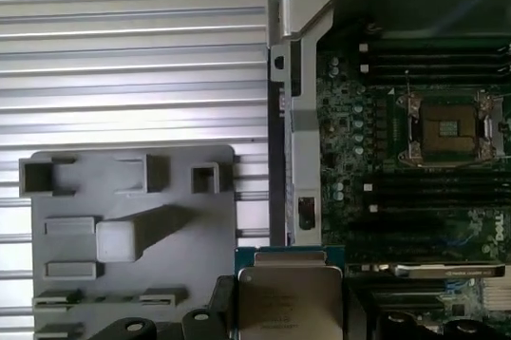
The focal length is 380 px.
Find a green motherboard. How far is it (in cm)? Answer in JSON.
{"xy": [443, 132], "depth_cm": 37.2}
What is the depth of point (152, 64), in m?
0.399
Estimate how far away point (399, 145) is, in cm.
37.5
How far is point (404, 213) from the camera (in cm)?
37.4
